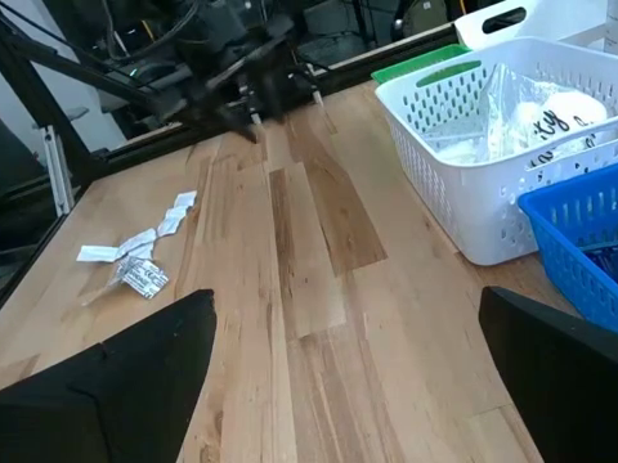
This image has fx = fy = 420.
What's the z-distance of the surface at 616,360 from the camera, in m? 0.065 meters
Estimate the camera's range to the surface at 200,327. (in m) 0.094 meters
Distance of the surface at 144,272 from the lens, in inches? 15.4 inches
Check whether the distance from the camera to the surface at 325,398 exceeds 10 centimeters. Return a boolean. true
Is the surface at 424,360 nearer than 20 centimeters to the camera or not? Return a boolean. false
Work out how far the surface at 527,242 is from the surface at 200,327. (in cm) 23.7 centimeters
